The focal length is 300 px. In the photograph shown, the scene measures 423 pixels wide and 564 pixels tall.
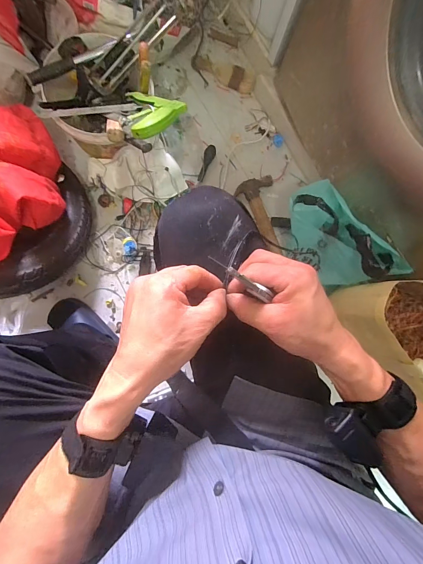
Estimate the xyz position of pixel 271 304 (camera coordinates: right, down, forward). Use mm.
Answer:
(57, 21, 287)

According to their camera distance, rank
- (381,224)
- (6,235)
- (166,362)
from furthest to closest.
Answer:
(381,224), (6,235), (166,362)

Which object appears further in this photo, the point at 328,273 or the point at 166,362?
the point at 328,273

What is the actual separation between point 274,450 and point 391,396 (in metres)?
0.139

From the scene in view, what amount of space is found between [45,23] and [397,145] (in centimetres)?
82.8

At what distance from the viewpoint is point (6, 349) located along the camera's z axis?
375 millimetres

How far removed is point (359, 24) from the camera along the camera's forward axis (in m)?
0.440

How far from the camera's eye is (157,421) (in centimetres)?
29.2

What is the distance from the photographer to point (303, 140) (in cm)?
72.9

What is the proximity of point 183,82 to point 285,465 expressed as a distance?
90.5cm

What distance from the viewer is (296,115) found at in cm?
71.8

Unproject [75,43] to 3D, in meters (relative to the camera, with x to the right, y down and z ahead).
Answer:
(-0.294, -0.515, 0.651)

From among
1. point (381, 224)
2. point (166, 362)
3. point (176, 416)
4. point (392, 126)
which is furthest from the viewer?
point (381, 224)

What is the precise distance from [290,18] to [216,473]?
838 mm

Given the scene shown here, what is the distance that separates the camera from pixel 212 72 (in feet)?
2.721

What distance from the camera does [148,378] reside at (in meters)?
0.254

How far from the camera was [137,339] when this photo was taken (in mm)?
256

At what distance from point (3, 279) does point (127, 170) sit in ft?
1.225

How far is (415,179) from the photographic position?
49.2cm

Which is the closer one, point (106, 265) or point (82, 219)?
point (82, 219)

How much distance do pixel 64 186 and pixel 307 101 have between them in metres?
0.579

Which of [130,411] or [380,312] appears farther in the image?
[380,312]

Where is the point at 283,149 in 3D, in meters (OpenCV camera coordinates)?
(0.200, -0.368, 0.836)
